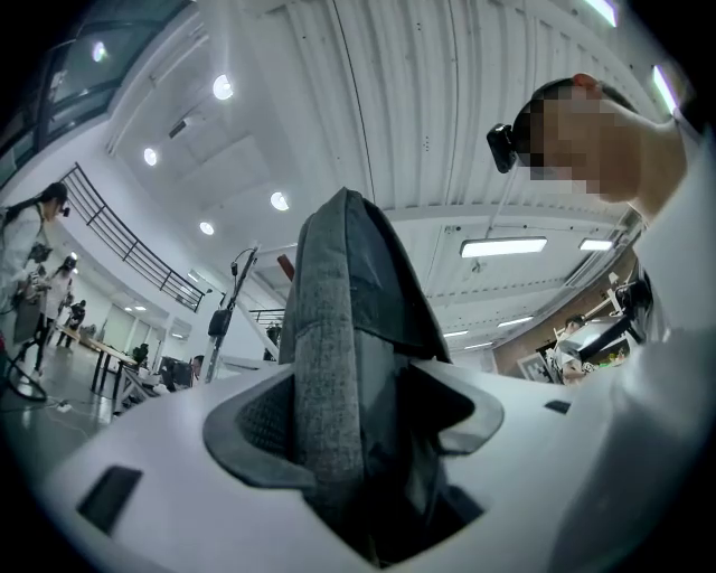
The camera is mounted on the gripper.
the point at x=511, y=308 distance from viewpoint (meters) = 3.2
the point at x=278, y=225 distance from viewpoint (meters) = 2.2
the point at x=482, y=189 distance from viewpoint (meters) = 1.3
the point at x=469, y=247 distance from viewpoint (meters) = 1.5
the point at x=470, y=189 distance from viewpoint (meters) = 1.3
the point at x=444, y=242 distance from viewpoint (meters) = 1.9
